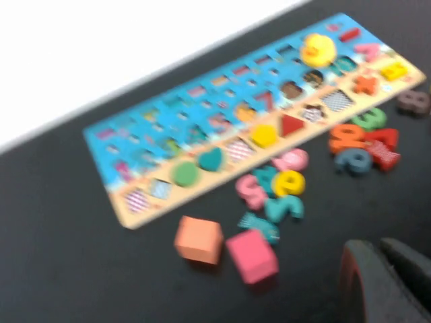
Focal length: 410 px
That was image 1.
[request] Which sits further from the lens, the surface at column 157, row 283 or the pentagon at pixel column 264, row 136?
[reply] pentagon at pixel column 264, row 136
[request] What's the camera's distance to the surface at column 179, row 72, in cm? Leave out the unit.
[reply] 64.2
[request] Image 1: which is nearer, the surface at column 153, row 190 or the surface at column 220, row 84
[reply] surface at column 153, row 190
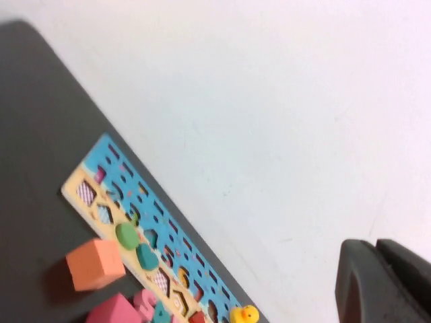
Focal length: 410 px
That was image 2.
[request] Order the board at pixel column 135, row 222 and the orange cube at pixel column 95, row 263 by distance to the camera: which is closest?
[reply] orange cube
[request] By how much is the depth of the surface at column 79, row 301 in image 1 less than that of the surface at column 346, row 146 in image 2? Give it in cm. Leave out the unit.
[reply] 22.0
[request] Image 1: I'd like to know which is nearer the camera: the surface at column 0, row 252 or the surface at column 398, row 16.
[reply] surface at column 0, row 252
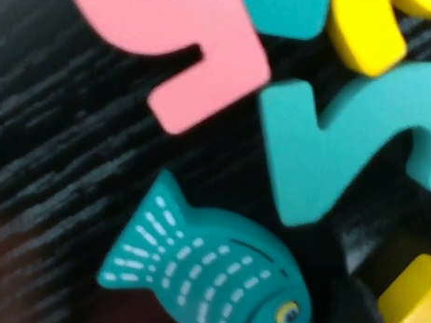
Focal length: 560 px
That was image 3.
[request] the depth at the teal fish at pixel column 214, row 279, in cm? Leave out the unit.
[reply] 10.3
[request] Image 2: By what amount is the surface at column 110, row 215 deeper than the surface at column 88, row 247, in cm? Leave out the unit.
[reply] 10.5
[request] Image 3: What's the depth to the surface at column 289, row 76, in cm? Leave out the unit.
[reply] 10.7
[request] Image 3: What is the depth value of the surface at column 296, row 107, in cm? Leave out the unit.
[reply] 9.8
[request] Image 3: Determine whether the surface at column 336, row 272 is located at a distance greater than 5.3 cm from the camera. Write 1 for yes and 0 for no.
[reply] 1
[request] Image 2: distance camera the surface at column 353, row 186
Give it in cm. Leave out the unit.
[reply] 69.4
